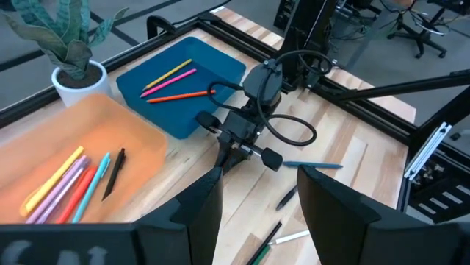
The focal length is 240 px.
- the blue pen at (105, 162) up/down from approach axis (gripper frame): down by 14.1cm
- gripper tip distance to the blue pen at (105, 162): 41.5cm
